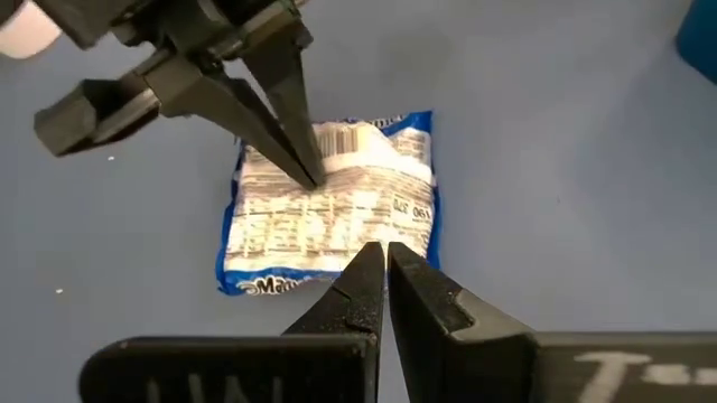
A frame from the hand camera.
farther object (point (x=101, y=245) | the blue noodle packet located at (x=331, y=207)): point (x=101, y=245)
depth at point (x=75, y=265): 265 mm
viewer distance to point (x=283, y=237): 188 mm
